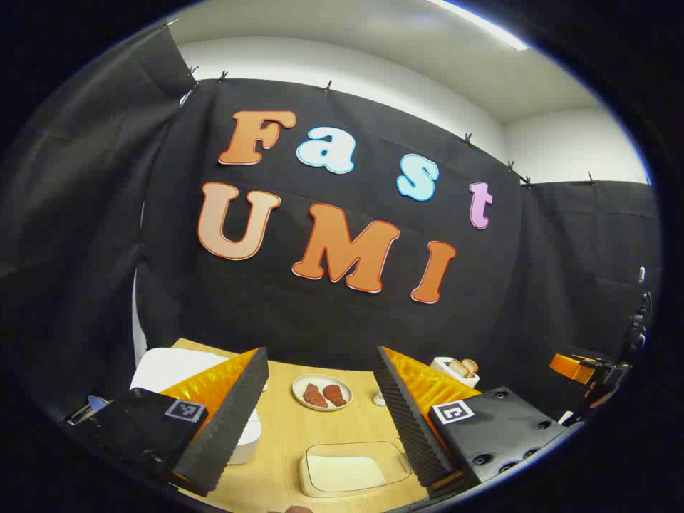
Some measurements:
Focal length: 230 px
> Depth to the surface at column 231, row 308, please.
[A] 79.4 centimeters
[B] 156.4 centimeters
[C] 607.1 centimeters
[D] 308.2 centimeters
A
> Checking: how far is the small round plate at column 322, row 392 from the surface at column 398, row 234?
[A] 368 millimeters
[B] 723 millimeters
B
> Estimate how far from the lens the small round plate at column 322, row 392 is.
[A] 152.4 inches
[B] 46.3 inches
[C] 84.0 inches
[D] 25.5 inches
D
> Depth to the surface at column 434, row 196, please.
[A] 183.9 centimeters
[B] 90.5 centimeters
B
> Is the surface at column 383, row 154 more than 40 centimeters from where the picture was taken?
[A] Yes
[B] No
A
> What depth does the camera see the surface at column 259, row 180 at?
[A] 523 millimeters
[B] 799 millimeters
B
